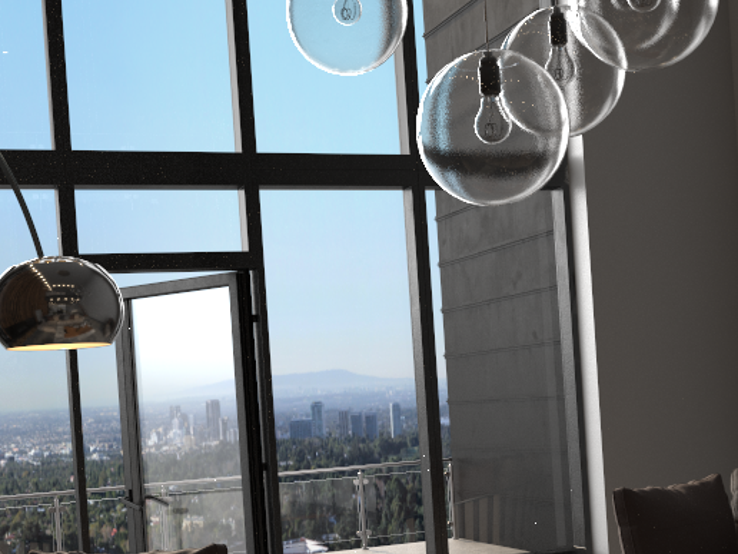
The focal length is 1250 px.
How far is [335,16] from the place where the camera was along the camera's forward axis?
2.43 m

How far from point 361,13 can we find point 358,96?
3958 mm

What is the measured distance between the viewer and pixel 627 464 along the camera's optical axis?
6.37m

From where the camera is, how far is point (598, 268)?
6436 millimetres

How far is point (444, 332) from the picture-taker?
21.0 feet

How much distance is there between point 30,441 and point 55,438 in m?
0.11

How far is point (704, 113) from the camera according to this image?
6.77 meters

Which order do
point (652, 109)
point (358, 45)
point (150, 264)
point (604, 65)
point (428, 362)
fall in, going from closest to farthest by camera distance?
point (604, 65)
point (358, 45)
point (150, 264)
point (428, 362)
point (652, 109)

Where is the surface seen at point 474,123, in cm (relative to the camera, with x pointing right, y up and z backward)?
(16, 22, -187)

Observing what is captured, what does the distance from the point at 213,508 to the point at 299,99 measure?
2.05m

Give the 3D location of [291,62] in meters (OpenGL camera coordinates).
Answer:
(-0.38, 1.03, -6.26)

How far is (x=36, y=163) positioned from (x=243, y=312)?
3.78 ft

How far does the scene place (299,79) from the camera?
6271 mm

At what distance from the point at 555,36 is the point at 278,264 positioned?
3.94 metres

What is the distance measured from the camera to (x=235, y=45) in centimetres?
606

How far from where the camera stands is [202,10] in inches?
242

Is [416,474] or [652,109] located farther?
[652,109]

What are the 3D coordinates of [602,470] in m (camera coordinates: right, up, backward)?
(1.20, -0.99, -6.32)

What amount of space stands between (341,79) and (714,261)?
7.21ft

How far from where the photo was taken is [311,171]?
612 centimetres

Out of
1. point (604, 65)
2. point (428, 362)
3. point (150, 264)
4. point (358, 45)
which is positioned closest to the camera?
point (604, 65)

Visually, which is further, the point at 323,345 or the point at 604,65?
the point at 323,345

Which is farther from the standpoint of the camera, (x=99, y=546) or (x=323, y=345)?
(x=99, y=546)
